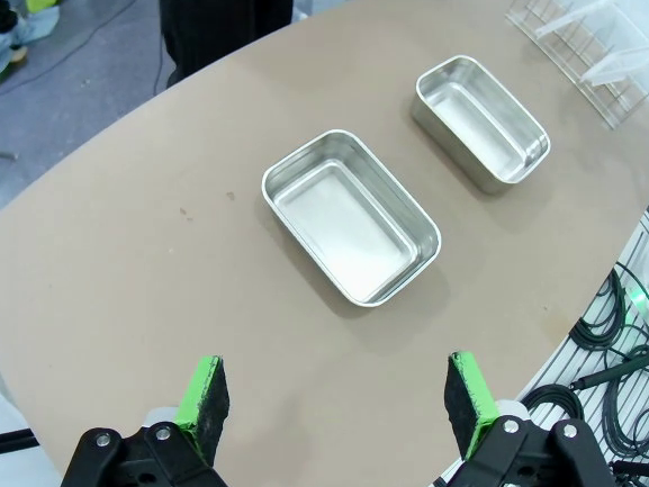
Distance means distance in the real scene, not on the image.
range the point at (101, 406) to the point at (378, 37): 62.4cm
spatial distance the point at (591, 413) to the point at (483, 118): 53.9cm
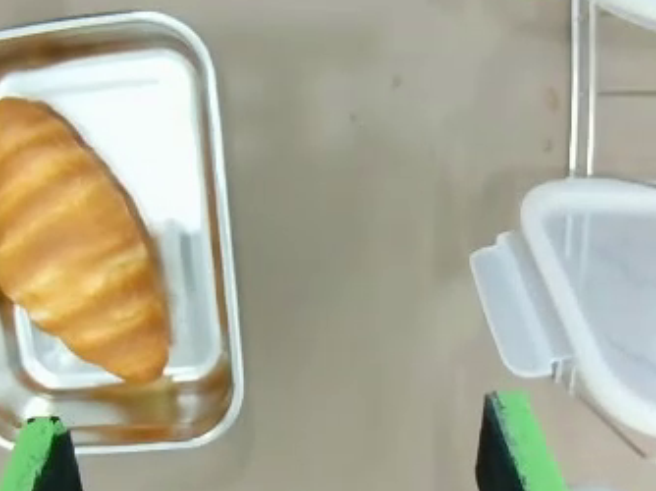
range the point at (24, 460) to the point at (201, 218): 22.6cm
spatial distance the point at (199, 423) to the point at (462, 30): 22.2cm
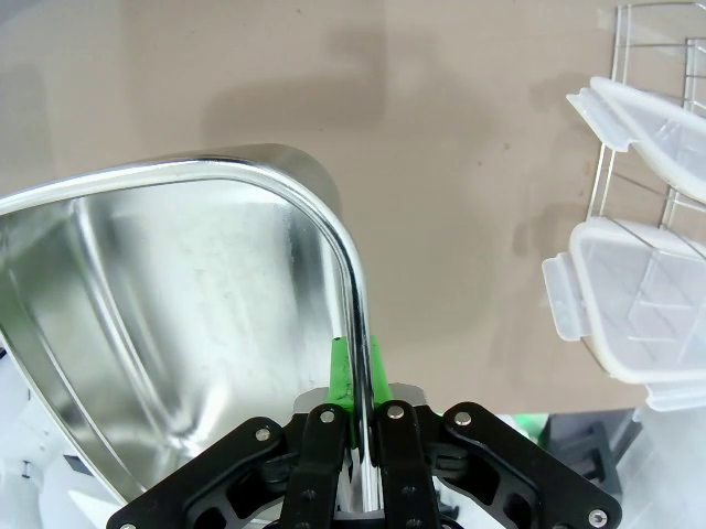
range the point at (384, 312) to the point at (589, 78): 27.9cm
spatial distance the point at (348, 29) to the point at (378, 336): 27.4cm
